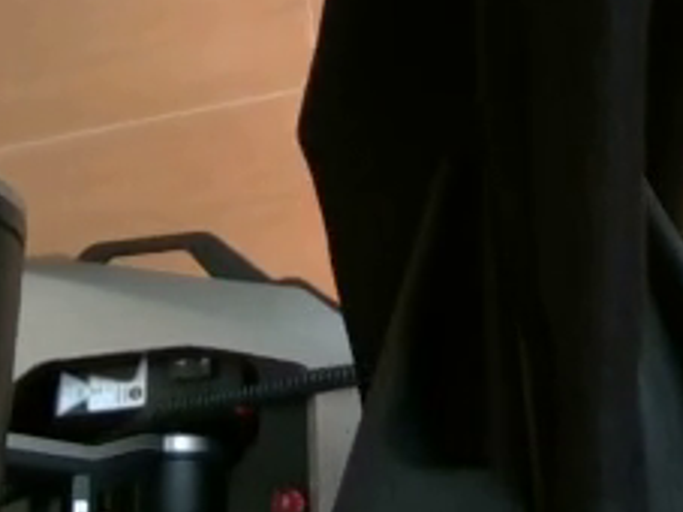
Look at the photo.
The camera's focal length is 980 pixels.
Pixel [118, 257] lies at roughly 1098 mm from the camera.
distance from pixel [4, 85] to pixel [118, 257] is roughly 491 mm
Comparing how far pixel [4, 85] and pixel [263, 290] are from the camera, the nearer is pixel [263, 290].
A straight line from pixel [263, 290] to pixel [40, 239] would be 462 mm long.
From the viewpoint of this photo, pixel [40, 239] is 1348 mm away.
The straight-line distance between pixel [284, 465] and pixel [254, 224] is 429 mm.
